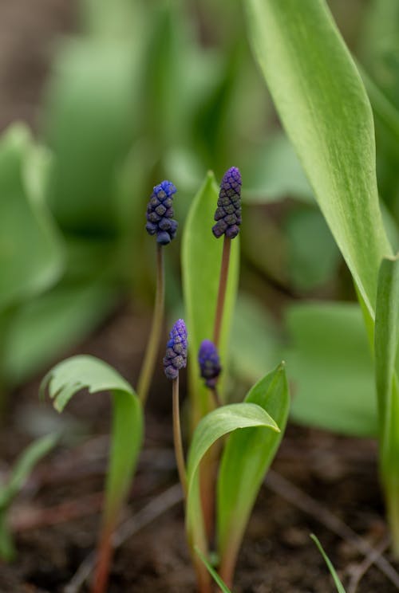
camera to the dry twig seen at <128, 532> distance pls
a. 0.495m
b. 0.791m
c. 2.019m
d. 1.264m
a
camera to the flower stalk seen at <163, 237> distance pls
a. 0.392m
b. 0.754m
a
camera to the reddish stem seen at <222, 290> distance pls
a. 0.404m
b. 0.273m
a
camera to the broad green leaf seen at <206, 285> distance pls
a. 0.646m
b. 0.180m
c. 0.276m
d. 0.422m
d
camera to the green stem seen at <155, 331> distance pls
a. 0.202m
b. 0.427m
b
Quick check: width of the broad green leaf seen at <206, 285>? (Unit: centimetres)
1.7cm.
